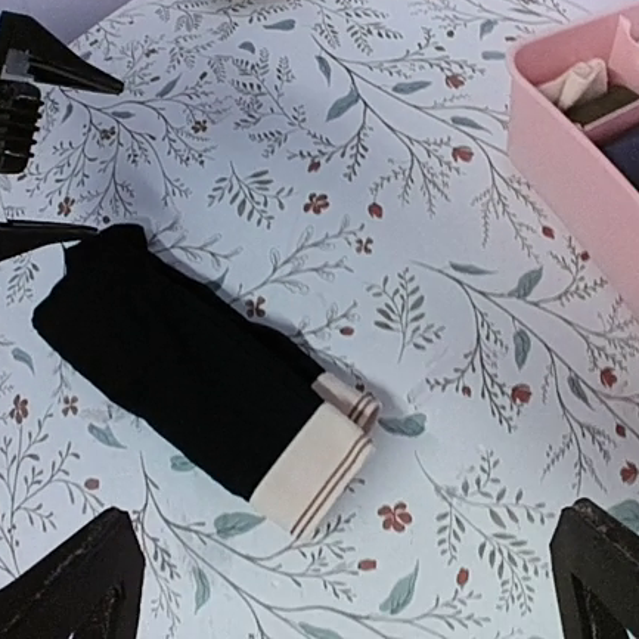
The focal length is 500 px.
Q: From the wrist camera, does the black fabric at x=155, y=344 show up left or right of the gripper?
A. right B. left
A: B
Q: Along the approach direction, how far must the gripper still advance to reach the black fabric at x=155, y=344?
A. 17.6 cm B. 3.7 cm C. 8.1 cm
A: A
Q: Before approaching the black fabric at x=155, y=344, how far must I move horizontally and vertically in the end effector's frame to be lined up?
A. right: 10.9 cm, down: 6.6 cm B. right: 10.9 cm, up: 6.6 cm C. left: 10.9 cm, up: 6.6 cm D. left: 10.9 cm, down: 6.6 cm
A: D
